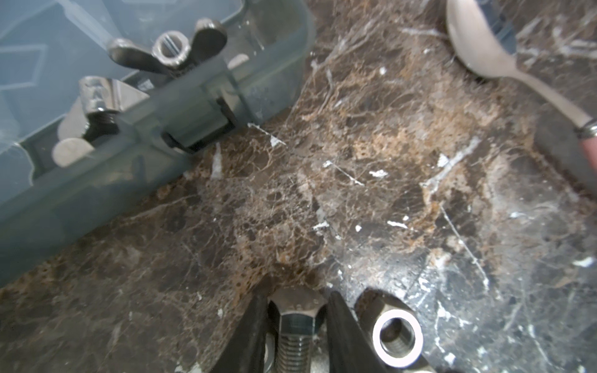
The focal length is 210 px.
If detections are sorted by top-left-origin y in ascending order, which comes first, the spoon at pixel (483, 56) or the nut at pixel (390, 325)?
the spoon
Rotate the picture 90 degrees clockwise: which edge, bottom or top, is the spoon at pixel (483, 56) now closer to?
bottom
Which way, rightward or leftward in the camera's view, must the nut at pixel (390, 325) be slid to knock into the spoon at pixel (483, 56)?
rightward
